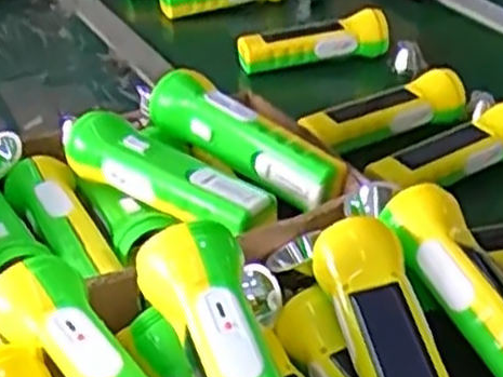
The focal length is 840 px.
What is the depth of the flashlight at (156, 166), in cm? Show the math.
Opposite edges: (64, 121), (269, 222)
Physical size ≈ 16.3 cm
Apparent size = √((269 − 64)² + (222 − 121)²) = 229 px
Distance = focal length × physical size ÷ apparent size = 840 × 16.3 ÷ 229 = 59.8 cm
